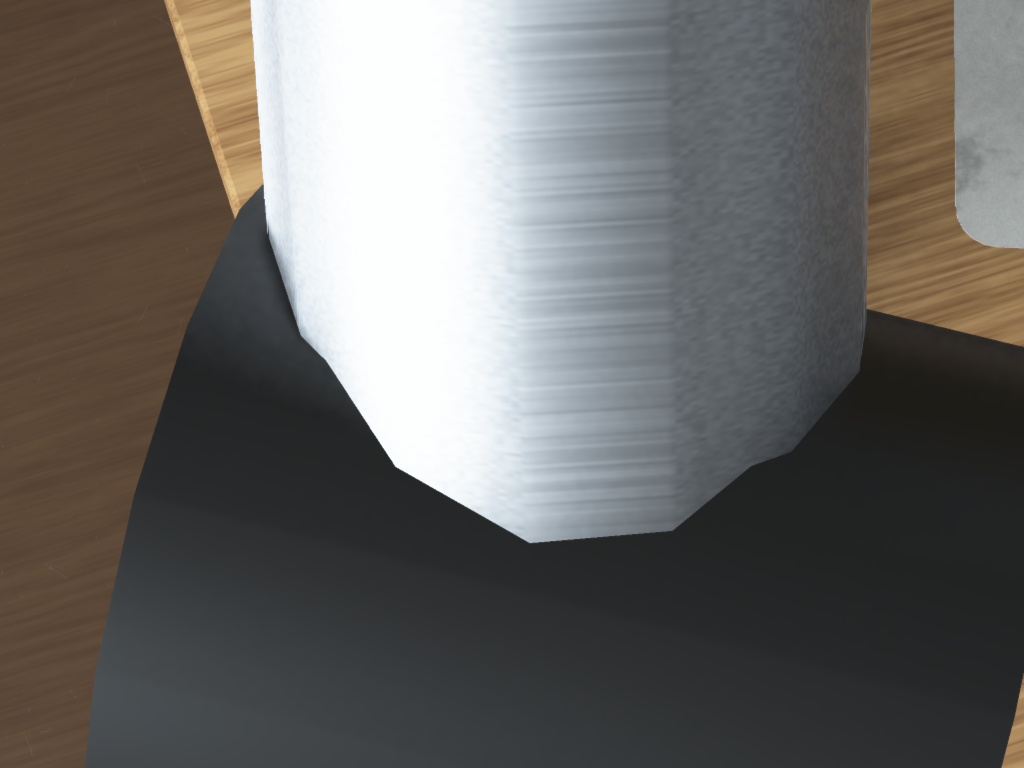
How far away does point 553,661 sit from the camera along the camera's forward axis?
28.6 centimetres

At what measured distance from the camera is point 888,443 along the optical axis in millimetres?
295

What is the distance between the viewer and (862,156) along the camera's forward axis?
0.292m

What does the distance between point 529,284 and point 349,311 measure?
0.070ft

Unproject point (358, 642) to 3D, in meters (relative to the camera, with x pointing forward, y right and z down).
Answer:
(0.288, -0.015, 0.026)

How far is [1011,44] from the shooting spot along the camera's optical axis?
34.82 inches

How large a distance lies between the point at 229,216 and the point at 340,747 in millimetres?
1461

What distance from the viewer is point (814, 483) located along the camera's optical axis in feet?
0.951

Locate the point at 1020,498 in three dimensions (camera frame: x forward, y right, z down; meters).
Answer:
(0.292, 0.051, 0.011)

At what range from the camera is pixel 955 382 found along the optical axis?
0.302m

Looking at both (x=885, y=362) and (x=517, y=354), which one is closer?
(x=517, y=354)

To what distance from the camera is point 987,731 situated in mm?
283

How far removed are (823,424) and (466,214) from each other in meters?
0.046

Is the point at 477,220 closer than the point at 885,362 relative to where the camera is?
Yes

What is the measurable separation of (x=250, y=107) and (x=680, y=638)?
0.610 metres

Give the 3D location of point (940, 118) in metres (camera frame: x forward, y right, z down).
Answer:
(0.878, 0.129, -0.080)

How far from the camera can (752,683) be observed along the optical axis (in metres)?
0.285

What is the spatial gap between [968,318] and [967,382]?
56.2 cm

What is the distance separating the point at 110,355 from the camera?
170.9cm

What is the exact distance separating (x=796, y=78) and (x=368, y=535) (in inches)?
2.41
